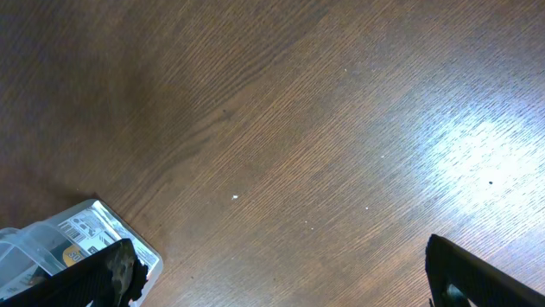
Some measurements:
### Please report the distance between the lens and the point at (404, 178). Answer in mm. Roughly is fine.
275

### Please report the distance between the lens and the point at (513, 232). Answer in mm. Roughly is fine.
280

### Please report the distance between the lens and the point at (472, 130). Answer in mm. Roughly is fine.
259

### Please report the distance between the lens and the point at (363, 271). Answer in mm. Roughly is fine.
303

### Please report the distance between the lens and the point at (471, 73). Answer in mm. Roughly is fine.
247

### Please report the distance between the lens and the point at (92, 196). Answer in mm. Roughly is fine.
305

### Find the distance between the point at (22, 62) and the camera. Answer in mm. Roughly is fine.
274

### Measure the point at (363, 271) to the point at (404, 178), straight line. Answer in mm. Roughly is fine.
112

